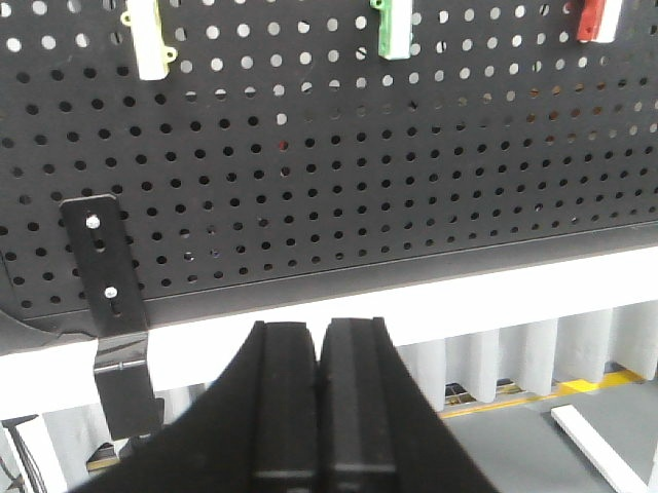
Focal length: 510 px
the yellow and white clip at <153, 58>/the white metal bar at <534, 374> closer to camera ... the yellow and white clip
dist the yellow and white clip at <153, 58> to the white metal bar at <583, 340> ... 145.2 cm
